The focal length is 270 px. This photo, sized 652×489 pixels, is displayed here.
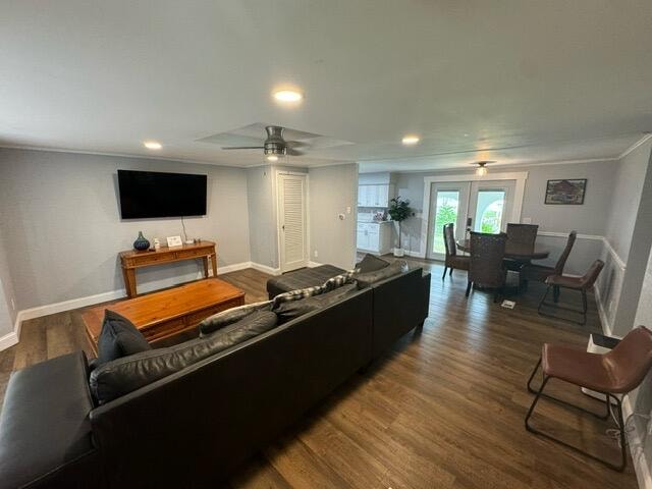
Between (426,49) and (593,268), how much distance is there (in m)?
3.79

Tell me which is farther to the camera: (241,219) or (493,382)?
(241,219)

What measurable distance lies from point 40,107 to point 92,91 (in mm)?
642

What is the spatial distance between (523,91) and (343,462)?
7.83ft

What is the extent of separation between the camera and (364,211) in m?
7.45

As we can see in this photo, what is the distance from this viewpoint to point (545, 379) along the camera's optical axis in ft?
5.65

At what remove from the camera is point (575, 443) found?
5.75 feet

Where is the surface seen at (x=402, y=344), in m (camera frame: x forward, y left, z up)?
(2.89, -0.84, -1.09)

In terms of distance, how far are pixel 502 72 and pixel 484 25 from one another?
0.46m

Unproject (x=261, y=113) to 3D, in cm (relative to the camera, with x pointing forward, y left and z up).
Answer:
(189, 46, 93)

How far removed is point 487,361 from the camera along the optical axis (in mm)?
2598

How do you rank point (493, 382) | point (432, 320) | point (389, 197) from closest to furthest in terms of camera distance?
point (493, 382) → point (432, 320) → point (389, 197)

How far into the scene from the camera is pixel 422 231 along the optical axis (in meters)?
6.57

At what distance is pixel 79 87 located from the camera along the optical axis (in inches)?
55.2

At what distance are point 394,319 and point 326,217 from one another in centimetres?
316

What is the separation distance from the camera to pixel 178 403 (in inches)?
46.5

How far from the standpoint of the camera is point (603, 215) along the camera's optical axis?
4328 mm

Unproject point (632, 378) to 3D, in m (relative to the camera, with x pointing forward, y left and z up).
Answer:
(1.52, -1.75, -0.77)

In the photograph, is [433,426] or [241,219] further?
[241,219]

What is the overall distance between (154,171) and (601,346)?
5675mm

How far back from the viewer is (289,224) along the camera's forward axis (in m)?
5.39

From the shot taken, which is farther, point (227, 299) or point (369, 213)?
point (369, 213)

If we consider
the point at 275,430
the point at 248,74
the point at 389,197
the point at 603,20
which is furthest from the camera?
the point at 389,197
